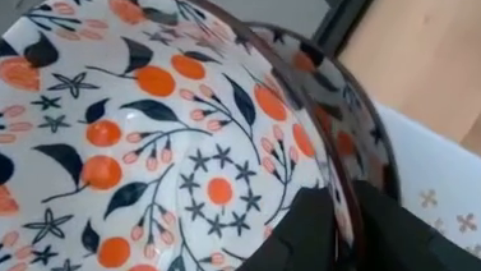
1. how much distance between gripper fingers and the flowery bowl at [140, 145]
Approximately 8.2 centimetres
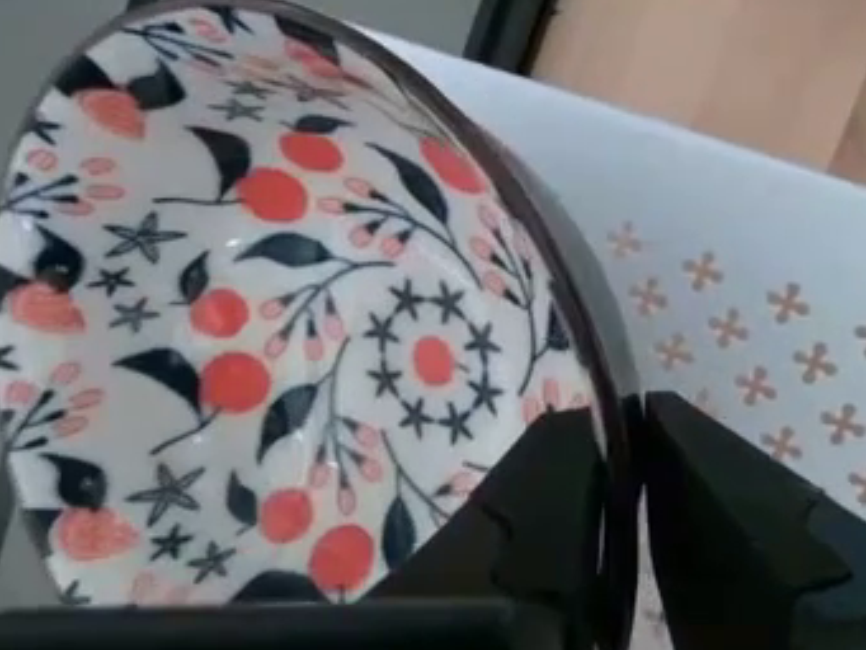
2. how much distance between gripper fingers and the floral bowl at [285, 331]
Approximately 7.7 centimetres
